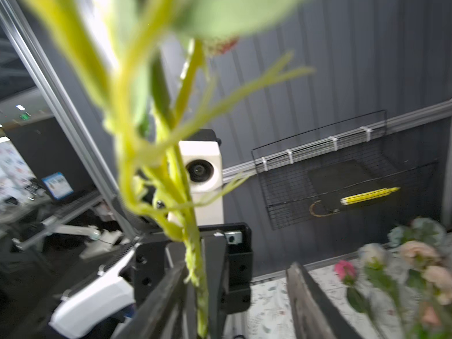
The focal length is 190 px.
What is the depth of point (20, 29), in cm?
44.8
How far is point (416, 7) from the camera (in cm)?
45.0
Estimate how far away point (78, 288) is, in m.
0.321
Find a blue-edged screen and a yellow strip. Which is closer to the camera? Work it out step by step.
Blue-edged screen: pixel (57, 185), depth ≈ 60.3 cm
Yellow strip: pixel (369, 196), depth ≈ 43.2 cm
Comparison: 43.2 < 60.3
Closer: yellow strip
